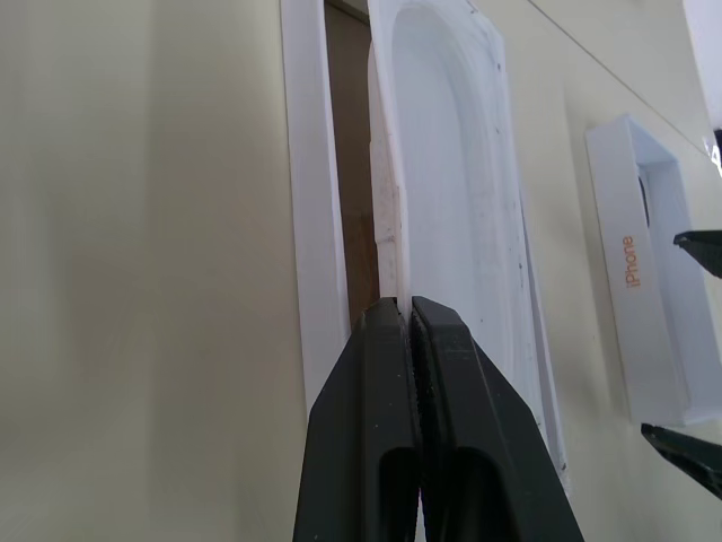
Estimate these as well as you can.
The lid at <637, 265> — depth in cm? Roughly is fine.
Answer: 26 centimetres
Point <229, 112> — depth in cm? Roughly is fine.
Answer: 13 centimetres
Point <300, 150> — depth in cm? Roughly is fine.
Answer: 13 centimetres
